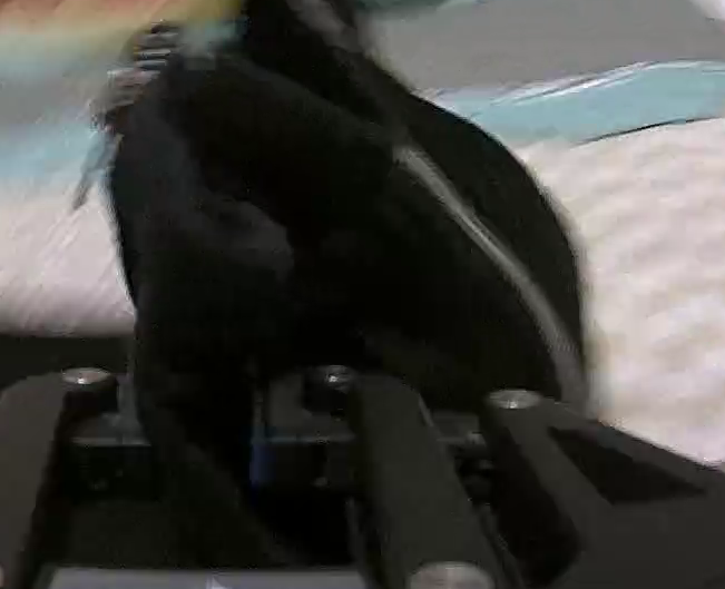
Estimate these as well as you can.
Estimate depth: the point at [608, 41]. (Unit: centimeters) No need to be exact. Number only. 65
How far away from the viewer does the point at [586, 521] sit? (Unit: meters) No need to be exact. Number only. 0.07
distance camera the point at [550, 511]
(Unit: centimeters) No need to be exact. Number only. 8
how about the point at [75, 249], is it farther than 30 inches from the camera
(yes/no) no
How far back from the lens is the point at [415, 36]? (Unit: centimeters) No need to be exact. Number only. 69
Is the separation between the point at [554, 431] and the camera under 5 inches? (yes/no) yes
